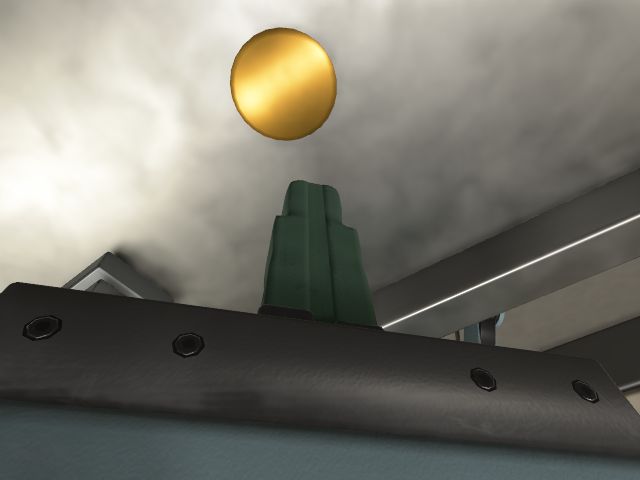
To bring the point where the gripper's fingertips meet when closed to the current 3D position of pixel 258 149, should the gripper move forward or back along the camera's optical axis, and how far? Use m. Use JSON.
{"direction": "forward", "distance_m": 0.143}

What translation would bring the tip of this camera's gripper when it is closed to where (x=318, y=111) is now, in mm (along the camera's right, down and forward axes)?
(3, -79, 120)

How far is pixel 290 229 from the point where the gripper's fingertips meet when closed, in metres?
0.040

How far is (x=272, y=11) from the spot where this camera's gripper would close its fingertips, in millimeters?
165

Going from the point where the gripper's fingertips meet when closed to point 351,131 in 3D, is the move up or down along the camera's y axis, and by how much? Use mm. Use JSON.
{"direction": "up", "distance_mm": 70}

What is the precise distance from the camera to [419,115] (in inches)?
11.20

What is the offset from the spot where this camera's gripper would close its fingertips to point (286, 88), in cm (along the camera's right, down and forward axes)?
(-1.9, -9.2, 11.1)

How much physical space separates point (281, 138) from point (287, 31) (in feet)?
0.236

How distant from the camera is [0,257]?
34.5 cm

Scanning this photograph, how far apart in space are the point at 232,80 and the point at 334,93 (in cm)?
7.2

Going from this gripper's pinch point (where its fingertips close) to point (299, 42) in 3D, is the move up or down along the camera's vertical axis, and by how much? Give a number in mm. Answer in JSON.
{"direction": "up", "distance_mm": 116}

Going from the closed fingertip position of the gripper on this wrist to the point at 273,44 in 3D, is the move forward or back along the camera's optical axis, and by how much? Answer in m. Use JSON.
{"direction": "forward", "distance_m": 0.095}

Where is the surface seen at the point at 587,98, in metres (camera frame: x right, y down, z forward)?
(0.203, -0.107, 0.282)

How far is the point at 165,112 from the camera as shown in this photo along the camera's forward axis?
0.277 m

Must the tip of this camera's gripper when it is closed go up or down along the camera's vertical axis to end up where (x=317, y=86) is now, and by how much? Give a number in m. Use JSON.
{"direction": "up", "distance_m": 0.094}

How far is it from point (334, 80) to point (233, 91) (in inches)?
2.83

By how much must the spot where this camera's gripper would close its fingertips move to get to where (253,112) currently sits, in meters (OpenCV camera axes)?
(-0.044, -0.078, 0.119)

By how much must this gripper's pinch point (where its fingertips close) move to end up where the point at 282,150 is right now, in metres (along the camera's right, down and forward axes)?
(-0.026, -0.057, 0.144)

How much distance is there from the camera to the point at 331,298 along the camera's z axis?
9.4cm

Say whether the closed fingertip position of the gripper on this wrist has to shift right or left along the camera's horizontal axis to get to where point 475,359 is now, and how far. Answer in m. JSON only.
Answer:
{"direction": "right", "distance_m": 0.033}
